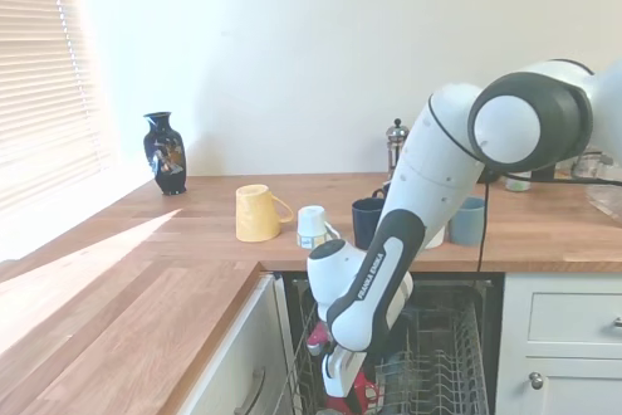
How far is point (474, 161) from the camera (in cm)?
63.7
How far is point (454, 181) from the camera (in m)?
0.65
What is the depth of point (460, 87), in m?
0.62
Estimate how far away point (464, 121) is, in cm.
60.7
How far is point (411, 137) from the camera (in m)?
0.67
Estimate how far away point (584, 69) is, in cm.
58.3
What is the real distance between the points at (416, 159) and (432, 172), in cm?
2.9
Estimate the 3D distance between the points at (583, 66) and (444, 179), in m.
0.21
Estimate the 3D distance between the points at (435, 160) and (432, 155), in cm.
0.7
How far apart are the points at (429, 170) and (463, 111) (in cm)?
8.6
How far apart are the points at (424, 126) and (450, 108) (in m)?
0.04
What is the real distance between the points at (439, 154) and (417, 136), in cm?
4.1
